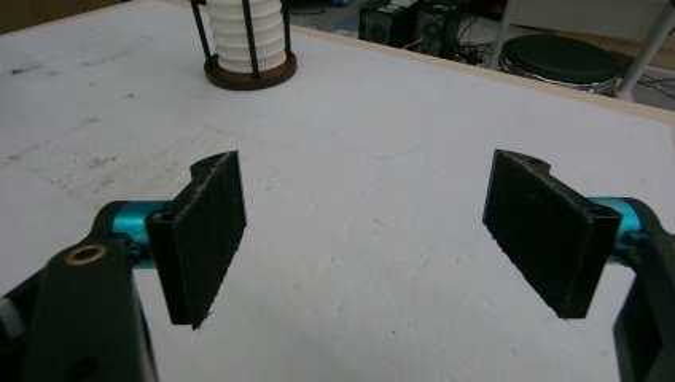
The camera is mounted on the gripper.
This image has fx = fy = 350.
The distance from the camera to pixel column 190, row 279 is 7.4cm.
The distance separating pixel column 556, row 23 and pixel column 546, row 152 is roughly 163.2cm.
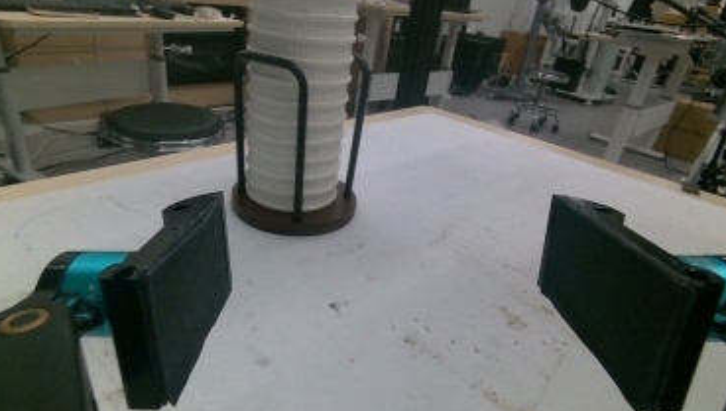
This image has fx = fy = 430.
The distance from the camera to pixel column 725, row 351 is 28.0cm.
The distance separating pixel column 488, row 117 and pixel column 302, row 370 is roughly 334.8cm.
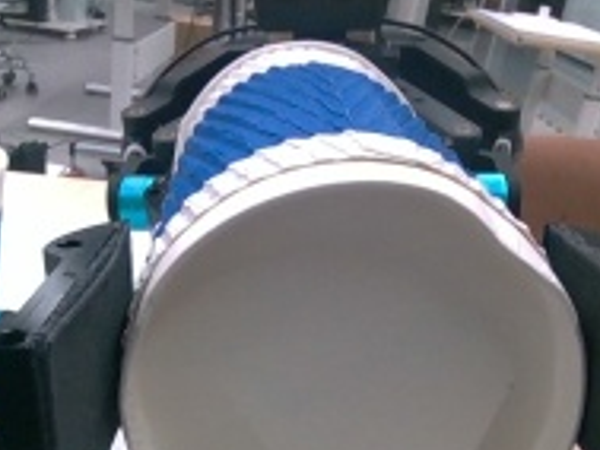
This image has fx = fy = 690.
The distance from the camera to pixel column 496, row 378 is 8.9cm.
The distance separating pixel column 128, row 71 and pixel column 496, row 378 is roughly 269.3cm.
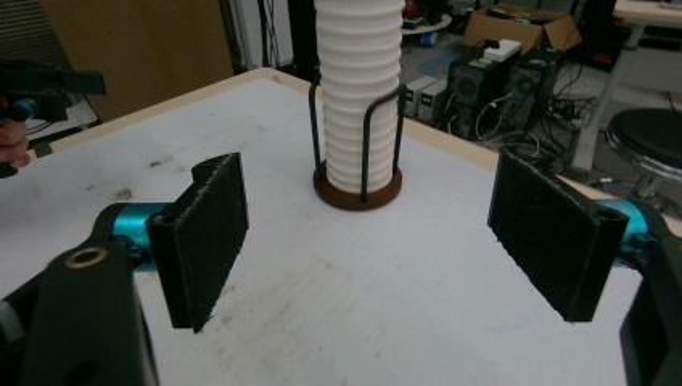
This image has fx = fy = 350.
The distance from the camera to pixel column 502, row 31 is 220.1cm.
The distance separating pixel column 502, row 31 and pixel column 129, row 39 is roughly 211.9cm.
